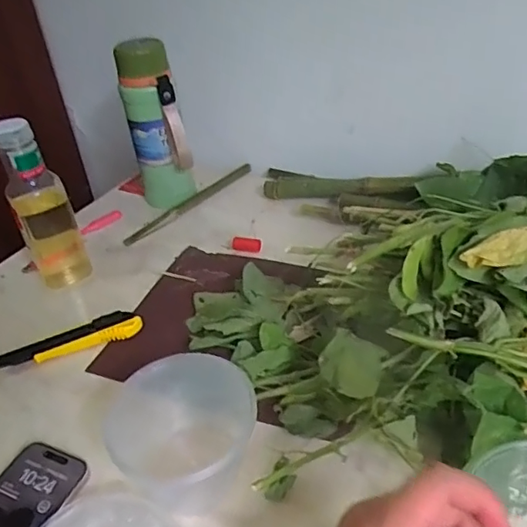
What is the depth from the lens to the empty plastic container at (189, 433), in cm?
42.5
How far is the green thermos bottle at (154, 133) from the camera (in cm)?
75.8
